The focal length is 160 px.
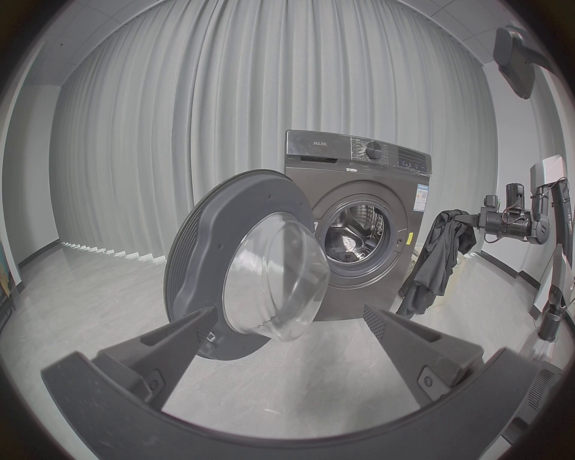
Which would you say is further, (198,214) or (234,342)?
(234,342)

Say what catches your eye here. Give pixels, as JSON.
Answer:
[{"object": "dark baseboard", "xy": [36, 254]}, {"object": "plain white wall", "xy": [24, 168]}]

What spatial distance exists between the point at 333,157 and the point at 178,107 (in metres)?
1.146

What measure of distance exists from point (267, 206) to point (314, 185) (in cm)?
28.2

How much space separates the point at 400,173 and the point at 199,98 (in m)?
1.258

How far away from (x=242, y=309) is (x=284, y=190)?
0.249 metres

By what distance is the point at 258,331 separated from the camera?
0.263m

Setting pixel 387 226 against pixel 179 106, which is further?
pixel 179 106

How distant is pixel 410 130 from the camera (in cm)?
89.3

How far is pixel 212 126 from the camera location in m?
0.869

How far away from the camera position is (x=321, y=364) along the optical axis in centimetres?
52.0

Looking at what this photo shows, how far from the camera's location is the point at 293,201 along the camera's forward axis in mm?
371

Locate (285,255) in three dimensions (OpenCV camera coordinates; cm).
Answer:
(-0.2, 5.0, 29.6)

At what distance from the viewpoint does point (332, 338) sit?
25.30 inches

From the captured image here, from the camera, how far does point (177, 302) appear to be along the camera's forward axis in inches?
7.27

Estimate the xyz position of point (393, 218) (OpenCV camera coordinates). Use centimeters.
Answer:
(43.6, -4.5, 55.9)

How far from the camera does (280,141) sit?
0.946m

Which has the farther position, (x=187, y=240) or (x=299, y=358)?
(x=299, y=358)
